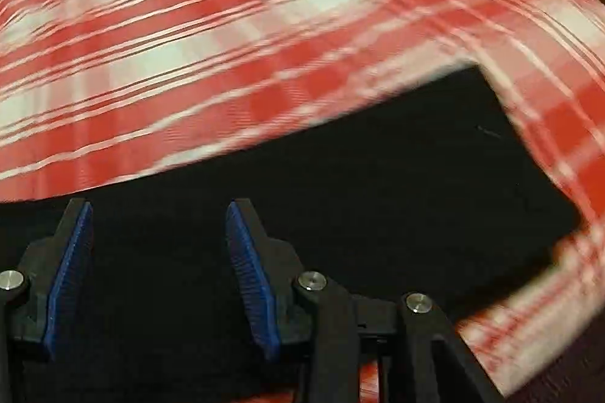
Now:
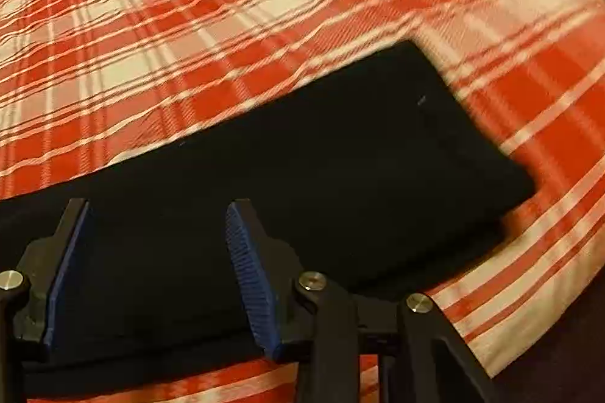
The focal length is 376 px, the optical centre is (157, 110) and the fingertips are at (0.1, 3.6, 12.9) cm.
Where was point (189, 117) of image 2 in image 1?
[243, 119]
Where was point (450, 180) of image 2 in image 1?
[509, 211]
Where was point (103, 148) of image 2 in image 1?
[145, 146]
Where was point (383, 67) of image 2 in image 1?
[465, 95]
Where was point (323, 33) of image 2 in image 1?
[376, 39]
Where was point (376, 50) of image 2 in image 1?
[440, 69]
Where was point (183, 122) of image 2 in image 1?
[236, 124]
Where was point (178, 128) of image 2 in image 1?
[231, 130]
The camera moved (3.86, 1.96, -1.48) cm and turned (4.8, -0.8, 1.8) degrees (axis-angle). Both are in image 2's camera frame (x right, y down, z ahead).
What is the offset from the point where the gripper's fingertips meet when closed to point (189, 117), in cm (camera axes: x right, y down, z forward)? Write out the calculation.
In image 1: (243, 119)
Lens distortion: small
Without the rotation = (243, 119) rotated by (-4.8, 0.8, -1.8) degrees = (250, 148)
Parallax in x = 250 - 189 = 61 px
Pixels from centre = 250 - 157 = 93 px
Depth = (focal length * move right - pixels from centre * move ahead) / parallax = (376 * 3.86 - 93 * (-1.48)) / 61 = (1451.36 - (-137.64)) / 61 = 1589 / 61 = 26.0 cm
Right of the camera = (x - centre x) * depth / focal length = (189 - 157) * 26.0 / 376 = 2.2 cm
Down from the camera = (y - centre y) * depth / focal length = (117 - 110) * 26.0 / 376 = 0.5 cm
Offset = (right, down, depth) - fingertips = (2.2, 0.5, 26.0) - (0.1, 3.6, 12.9) = (2.1, -3.1, 13.1) cm
Between the fingers? no
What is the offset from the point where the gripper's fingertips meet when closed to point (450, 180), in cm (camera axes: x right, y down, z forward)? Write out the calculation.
In image 1: (509, 211)
Lens distortion: too large to triangulate
Depth: about 11.5 cm
Right of the camera: about 11.8 cm
Down from the camera: about 2.8 cm
Offset = (right, down, depth) - fingertips = (11.8, 2.8, 11.5) - (0.1, 3.6, 12.9) = (11.7, -0.8, -1.4) cm
Between the fingers? no
